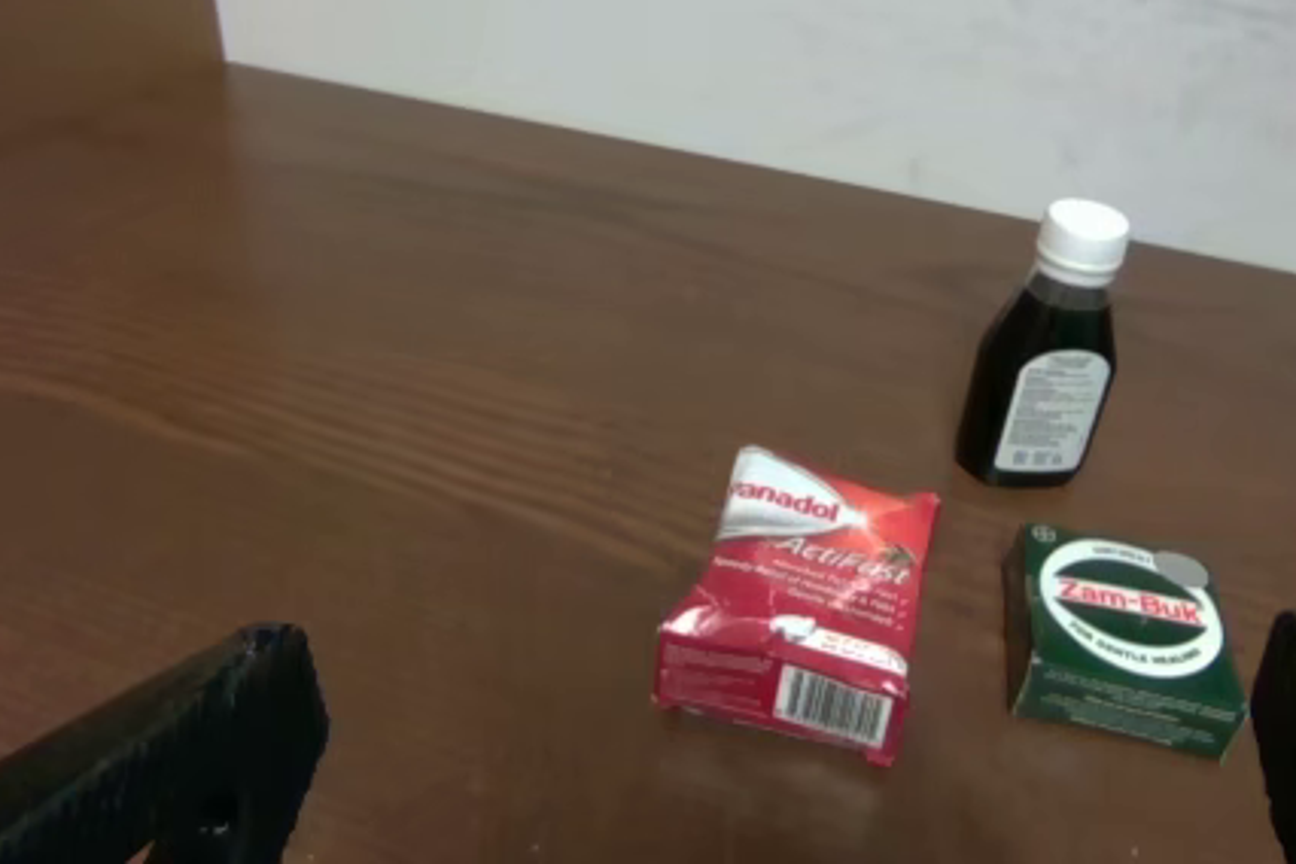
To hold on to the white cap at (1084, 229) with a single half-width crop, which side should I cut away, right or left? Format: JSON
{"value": "left"}
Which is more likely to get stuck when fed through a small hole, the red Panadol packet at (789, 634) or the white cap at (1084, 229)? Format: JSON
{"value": "the red Panadol packet"}
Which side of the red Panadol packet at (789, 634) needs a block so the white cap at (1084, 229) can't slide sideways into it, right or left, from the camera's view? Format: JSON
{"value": "right"}
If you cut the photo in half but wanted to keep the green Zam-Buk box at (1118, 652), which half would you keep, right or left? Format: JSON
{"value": "right"}
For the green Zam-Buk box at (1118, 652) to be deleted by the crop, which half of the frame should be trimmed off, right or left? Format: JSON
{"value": "right"}
